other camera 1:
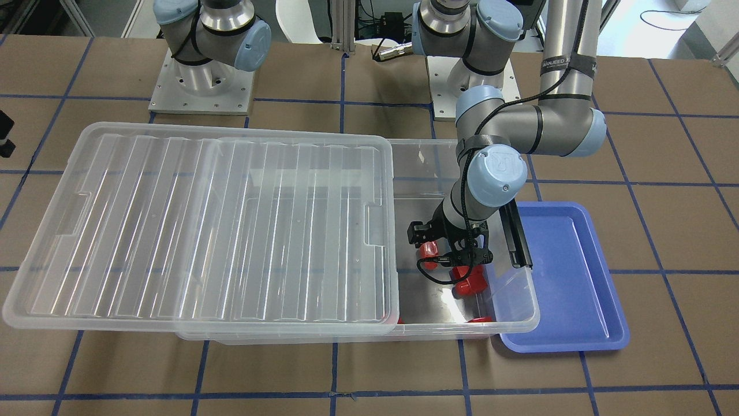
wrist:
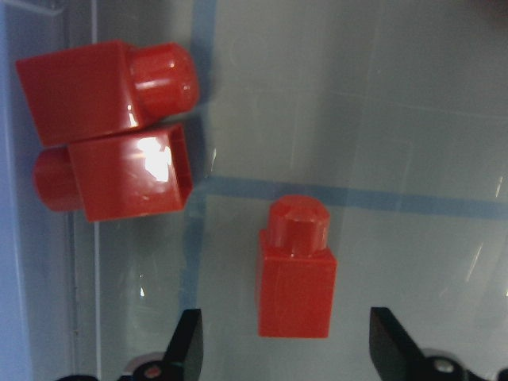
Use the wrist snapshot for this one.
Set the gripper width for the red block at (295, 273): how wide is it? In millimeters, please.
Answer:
32
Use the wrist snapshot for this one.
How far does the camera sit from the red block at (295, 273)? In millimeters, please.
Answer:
150
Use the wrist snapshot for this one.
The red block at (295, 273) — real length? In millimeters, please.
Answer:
62
